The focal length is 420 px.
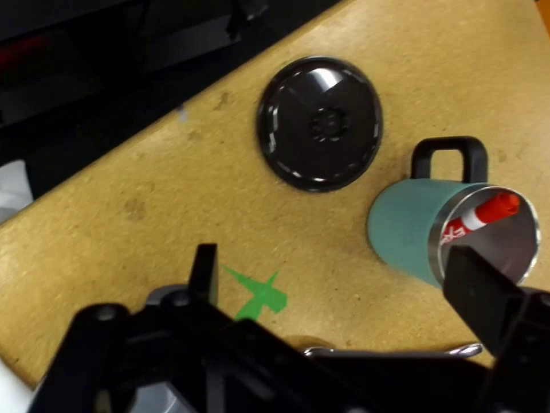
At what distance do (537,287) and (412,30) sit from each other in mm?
312

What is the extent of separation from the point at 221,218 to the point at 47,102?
2.586ft

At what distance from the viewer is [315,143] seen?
15.12 inches

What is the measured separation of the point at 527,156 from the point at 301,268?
0.268 meters

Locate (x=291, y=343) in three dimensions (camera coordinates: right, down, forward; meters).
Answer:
(0.016, 0.135, 0.415)

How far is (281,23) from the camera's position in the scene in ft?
3.611

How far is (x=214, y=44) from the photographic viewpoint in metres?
1.019

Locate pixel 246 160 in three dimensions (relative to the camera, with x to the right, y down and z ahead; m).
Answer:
(-0.026, -0.042, 0.381)

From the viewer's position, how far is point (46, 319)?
0.351 meters

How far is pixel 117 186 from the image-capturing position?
1.161 ft

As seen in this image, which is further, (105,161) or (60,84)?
(60,84)

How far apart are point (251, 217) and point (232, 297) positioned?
3.08 inches

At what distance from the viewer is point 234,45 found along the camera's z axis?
1.070 metres

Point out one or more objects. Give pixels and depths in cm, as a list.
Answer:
- worktop (119,253): 36.1 cm

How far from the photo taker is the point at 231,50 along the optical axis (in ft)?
3.532

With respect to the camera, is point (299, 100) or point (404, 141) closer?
point (299, 100)

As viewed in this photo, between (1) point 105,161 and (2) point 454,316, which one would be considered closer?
(1) point 105,161

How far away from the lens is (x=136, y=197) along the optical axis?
1.178 ft
